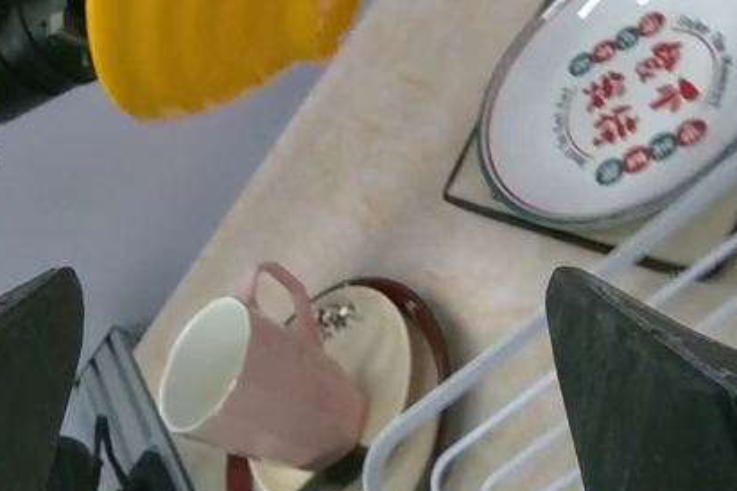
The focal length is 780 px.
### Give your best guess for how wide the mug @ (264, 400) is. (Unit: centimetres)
9.8

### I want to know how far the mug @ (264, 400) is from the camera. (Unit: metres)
0.432

